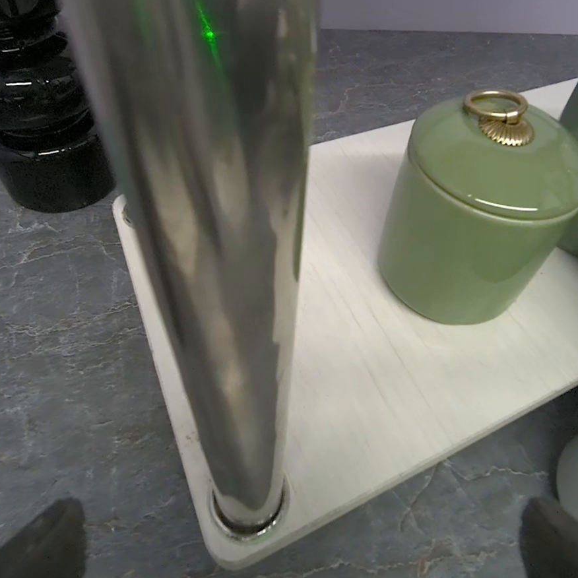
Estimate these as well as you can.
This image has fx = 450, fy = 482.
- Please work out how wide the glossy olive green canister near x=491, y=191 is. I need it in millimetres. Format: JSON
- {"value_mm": 69}
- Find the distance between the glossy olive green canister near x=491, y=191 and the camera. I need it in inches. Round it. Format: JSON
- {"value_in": 7}
